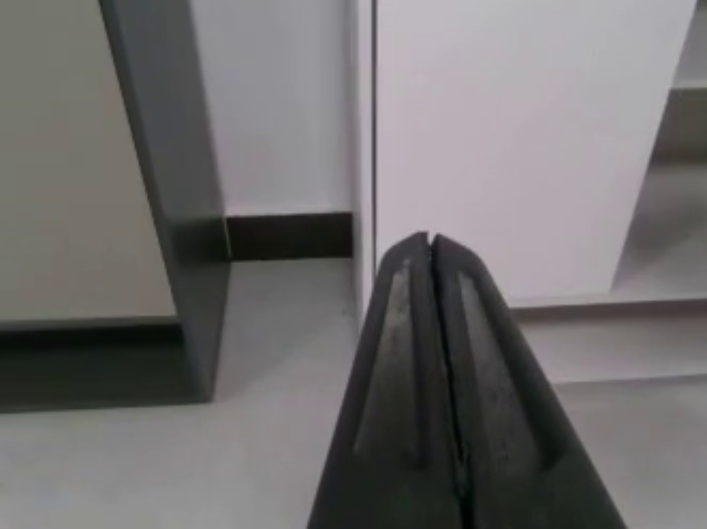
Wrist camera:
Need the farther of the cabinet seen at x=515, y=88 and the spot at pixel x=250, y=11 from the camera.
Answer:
spot at pixel x=250, y=11
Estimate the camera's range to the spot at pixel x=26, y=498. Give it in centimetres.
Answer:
69.6
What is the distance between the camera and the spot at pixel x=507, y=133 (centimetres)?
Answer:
58.8
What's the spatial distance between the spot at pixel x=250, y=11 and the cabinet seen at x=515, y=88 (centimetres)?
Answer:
35.5
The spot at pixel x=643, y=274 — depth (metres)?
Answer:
0.729
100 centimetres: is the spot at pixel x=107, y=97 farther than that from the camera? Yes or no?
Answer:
no
